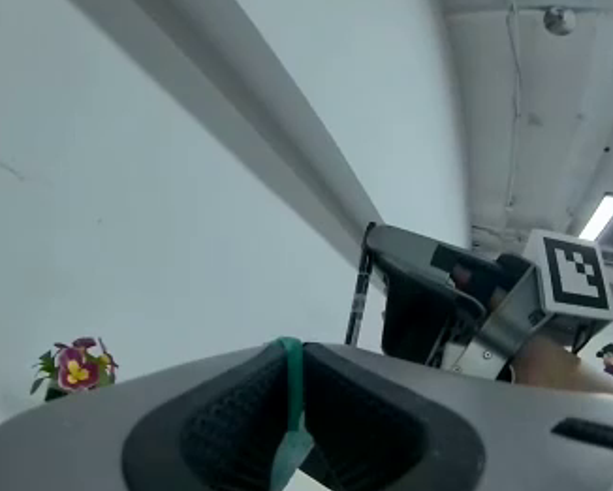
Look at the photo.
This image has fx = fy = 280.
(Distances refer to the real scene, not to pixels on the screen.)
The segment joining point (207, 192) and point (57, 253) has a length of 33.8 cm.
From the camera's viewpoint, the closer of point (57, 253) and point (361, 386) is point (361, 386).
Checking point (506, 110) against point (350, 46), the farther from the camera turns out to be point (506, 110).
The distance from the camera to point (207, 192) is 62.7 cm.
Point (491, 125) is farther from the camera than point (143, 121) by 175.3 cm.
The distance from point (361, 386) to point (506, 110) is 282.3 cm.
